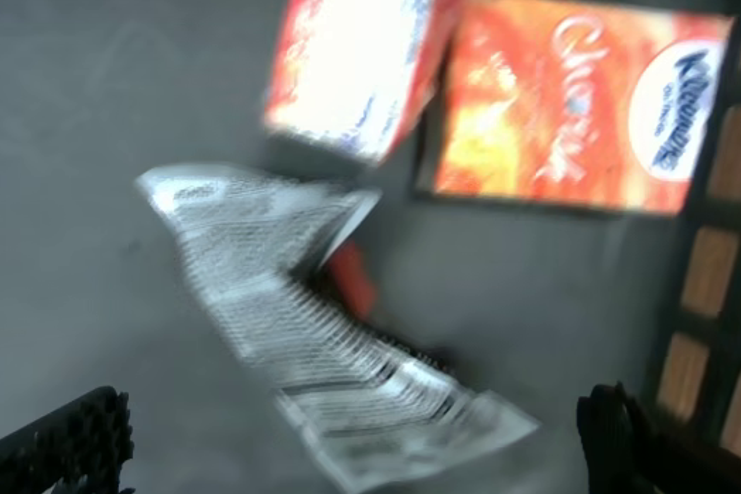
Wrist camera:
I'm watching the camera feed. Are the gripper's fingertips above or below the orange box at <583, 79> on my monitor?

below

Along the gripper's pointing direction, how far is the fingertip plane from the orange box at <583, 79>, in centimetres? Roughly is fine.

6

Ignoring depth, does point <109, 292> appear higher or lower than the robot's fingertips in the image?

higher

